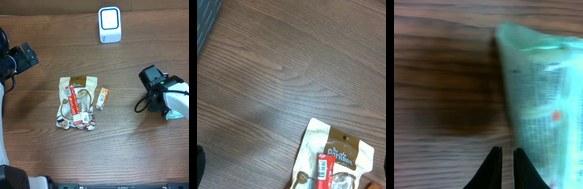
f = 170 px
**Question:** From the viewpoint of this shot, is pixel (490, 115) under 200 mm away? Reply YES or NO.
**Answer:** YES

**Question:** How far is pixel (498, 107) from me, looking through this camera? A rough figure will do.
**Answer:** 109 mm

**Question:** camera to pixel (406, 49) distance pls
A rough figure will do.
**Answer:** 96 mm

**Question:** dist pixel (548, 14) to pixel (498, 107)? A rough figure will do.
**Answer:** 65 mm

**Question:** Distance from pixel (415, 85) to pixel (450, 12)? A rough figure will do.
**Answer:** 44 mm

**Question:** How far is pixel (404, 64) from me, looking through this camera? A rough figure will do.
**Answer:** 98 mm

